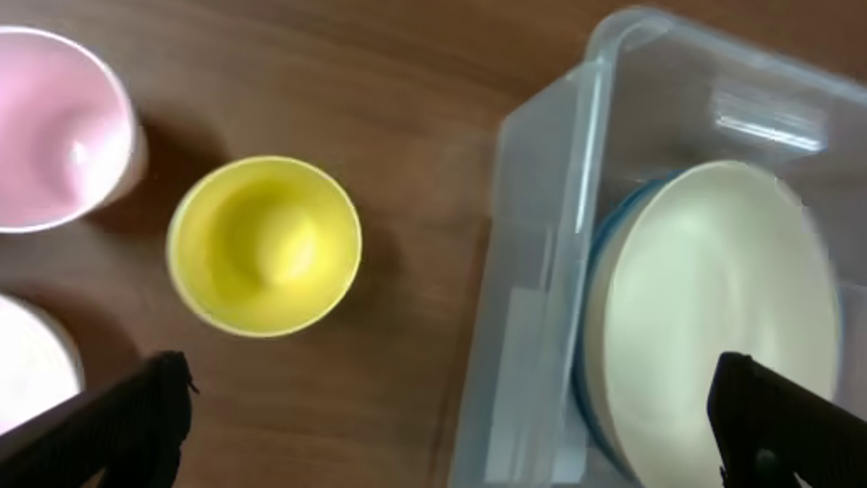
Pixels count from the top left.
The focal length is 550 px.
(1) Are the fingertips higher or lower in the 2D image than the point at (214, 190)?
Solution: Lower
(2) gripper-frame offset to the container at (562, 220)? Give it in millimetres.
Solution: right 45, down 39, forward 126
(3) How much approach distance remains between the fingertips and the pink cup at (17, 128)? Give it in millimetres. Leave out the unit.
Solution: 173
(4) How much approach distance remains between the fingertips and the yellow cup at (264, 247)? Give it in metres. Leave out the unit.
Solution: 0.188
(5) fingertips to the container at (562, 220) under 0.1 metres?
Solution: No
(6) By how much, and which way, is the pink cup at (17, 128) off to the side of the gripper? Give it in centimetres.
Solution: left 20.9
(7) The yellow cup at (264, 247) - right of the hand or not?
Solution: No
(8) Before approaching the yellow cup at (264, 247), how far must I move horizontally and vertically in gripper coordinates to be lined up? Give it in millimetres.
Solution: left 107, down 92
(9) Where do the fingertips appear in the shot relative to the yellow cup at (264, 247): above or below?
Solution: Below
